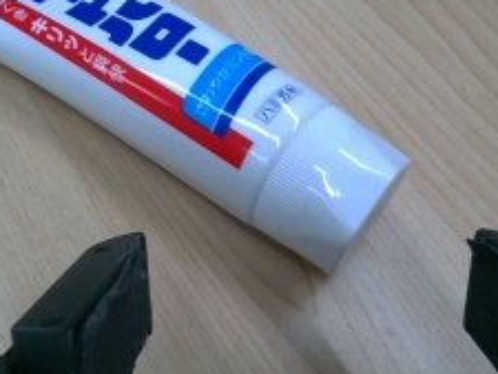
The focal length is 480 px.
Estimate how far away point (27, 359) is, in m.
0.062
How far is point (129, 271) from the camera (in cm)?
8.0
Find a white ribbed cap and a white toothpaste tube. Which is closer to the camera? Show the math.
White ribbed cap: at (339, 167), depth ~ 11.3 cm
White toothpaste tube: at (63, 18), depth ~ 13.7 cm
Depths: 11.3 < 13.7
Closer: white ribbed cap
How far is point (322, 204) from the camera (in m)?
0.113
